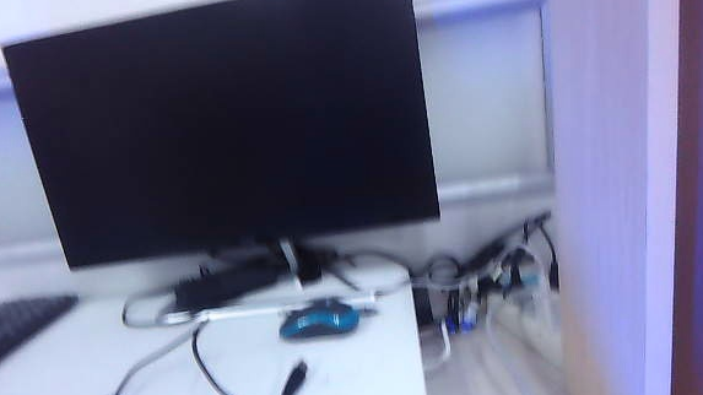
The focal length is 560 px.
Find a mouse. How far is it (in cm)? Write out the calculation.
Position in the image: (326, 315)
Endpoints: (282, 322), (359, 313)
Apparent span = √((359 − 282)² + (322 − 313)²) = 78 px
True span ≈ 9.2 cm
Distance from the camera = focal length × true span / apparent span = 560 × 9.2 / 78 = 66.1 cm
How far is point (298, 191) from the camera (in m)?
0.750
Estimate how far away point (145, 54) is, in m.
0.717
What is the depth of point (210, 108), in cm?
72.9
